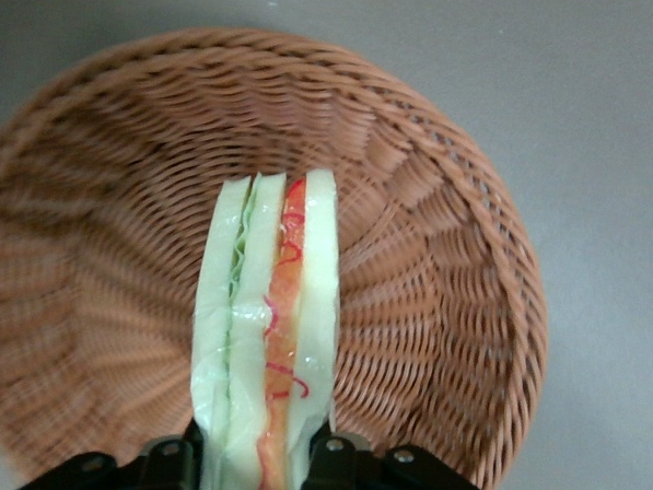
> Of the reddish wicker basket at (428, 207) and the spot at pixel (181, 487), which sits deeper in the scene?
reddish wicker basket at (428, 207)
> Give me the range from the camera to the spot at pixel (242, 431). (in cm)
12.4
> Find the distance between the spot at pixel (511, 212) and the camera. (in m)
0.181
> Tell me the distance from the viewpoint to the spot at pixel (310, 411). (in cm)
12.8
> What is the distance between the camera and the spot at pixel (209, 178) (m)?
0.226
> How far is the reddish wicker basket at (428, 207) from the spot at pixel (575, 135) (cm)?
9.2
